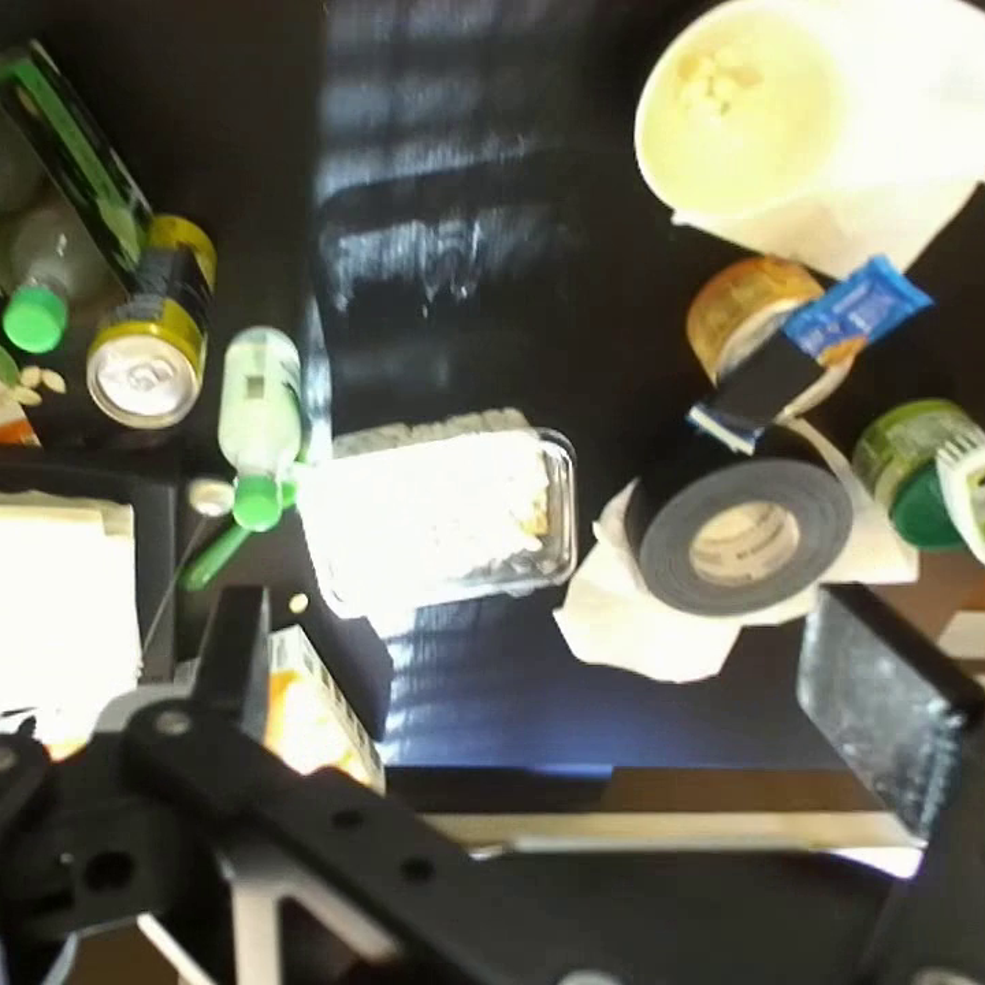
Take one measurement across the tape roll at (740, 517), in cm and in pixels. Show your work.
True size ≈ 15.9 cm
Edges: (624, 518), (852, 525)
Size in pixels = √((852 − 624)² + (525 − 518)²) = 228 px
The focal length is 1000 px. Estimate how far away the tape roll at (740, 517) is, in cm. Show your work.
Depth = focal length × true size / size in pixels = 1000 × 15.9 / 228 = 69.7 cm
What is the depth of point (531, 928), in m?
0.075
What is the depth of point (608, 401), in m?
0.707
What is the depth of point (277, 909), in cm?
9.4
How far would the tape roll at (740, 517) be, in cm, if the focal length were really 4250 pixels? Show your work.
Depth = focal length × true size / size in pixels = 4250 × 15.9 / 228 = 296.4 cm
